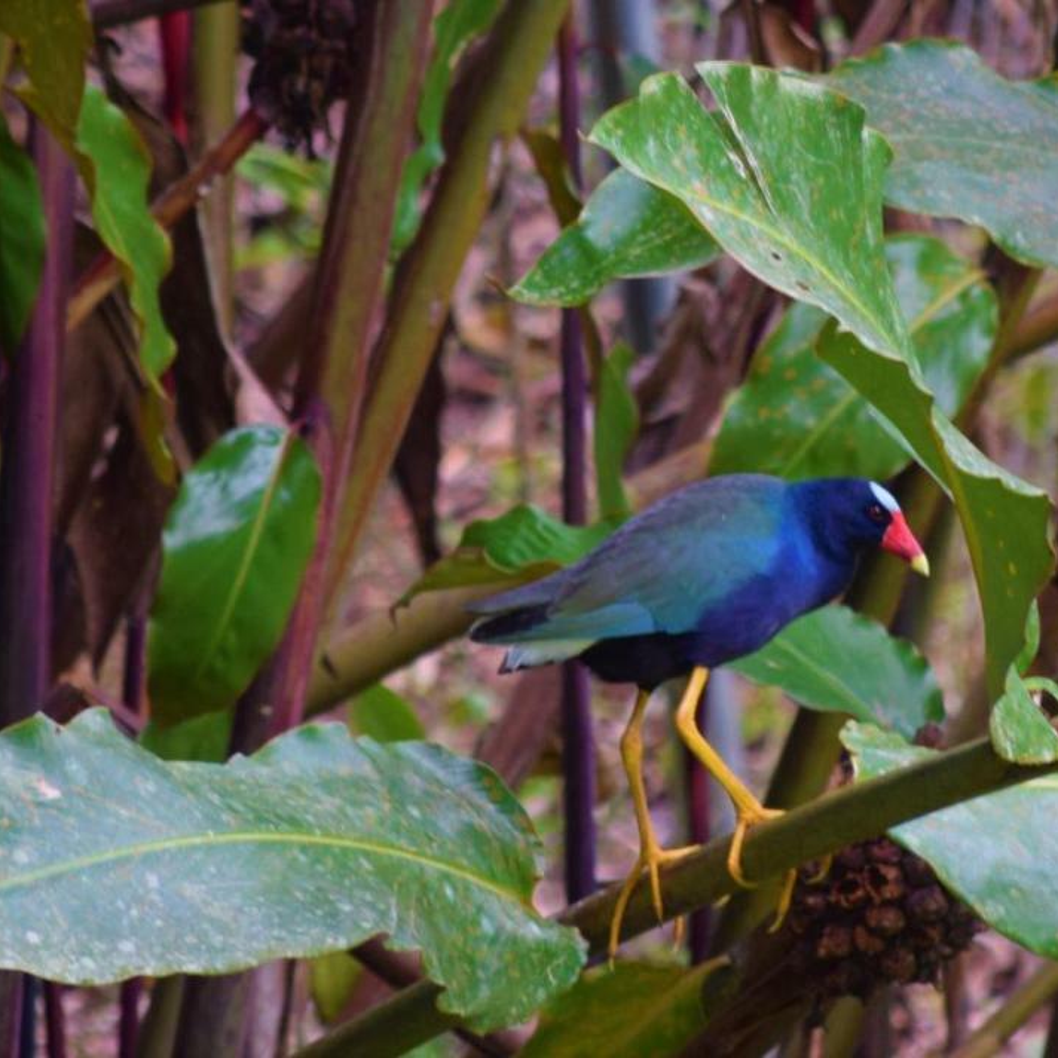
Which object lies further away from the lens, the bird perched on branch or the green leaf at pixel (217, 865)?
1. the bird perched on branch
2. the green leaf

1. the bird perched on branch

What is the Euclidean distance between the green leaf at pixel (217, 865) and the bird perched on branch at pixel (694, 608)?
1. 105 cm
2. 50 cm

2. 50 cm

